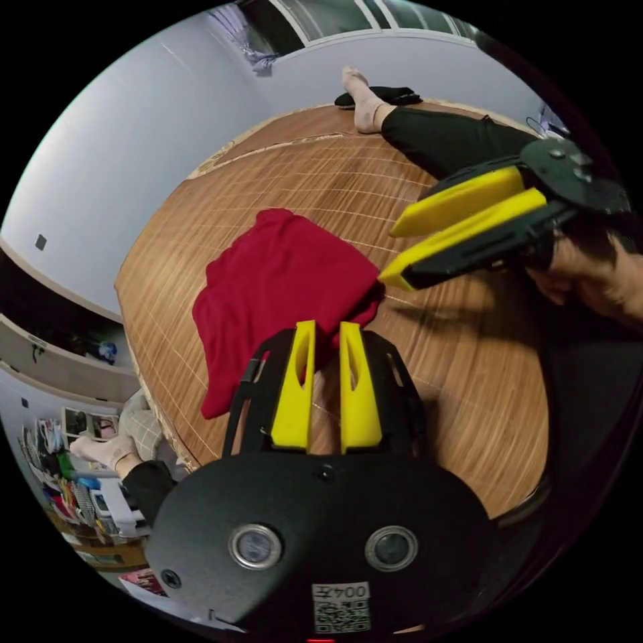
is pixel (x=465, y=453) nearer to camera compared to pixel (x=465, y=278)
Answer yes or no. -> yes
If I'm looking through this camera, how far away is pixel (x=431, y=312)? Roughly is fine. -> Estimated at 26 centimeters.
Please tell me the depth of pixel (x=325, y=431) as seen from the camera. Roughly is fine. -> Estimated at 26 centimeters.
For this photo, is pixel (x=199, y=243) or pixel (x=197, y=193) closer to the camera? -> It looks like pixel (x=199, y=243) is nearer.
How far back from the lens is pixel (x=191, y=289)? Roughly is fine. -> 47 centimeters or so.
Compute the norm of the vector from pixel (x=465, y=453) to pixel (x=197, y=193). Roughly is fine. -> Best guess: 152 centimeters.
